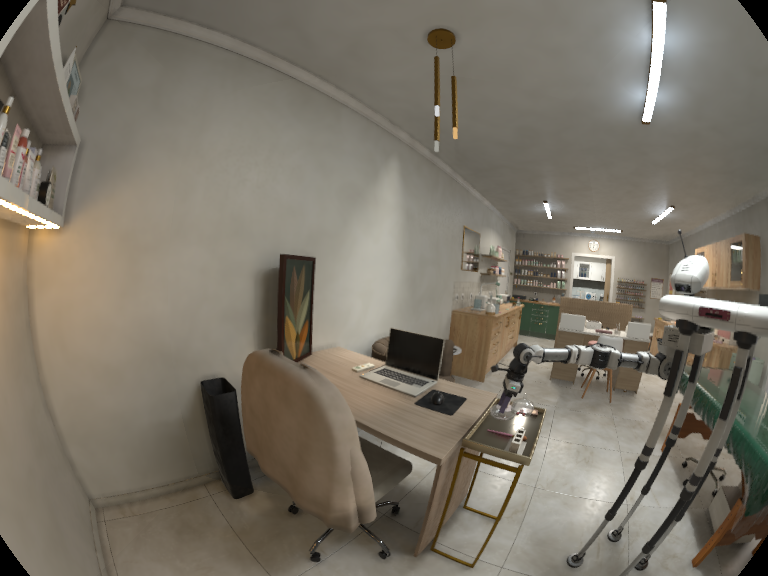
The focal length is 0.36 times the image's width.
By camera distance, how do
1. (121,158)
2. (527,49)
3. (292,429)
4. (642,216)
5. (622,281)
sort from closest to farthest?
(292,429) < (121,158) < (527,49) < (642,216) < (622,281)

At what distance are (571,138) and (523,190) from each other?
1714 millimetres

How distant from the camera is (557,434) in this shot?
75.29 inches

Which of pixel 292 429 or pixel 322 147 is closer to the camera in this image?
pixel 292 429

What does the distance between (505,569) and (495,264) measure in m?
4.990

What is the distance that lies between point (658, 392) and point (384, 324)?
403.7 cm

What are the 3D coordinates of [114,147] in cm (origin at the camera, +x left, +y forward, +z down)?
(122.0, 69.2, -63.6)

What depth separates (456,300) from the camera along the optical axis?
11.920 ft

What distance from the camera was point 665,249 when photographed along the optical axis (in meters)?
4.031

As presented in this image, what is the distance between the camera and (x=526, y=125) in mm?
1804

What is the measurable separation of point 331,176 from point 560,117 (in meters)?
1.836

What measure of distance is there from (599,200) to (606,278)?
128.84 inches

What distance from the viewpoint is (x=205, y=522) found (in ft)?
2.768

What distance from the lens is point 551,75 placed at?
1.120m

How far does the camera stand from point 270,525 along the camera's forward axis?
38.31 inches

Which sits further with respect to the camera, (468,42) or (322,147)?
(322,147)

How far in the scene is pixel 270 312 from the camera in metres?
1.523

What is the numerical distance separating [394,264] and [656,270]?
660.7 cm

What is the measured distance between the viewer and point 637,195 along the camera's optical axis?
7.957ft

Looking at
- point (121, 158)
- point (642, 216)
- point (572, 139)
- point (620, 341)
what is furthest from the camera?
point (642, 216)

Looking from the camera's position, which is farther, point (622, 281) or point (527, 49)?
point (622, 281)

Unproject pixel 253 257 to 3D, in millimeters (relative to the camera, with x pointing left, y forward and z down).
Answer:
(723, 1403, -169)

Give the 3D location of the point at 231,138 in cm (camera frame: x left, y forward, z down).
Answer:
(82.3, 117.4, -80.7)
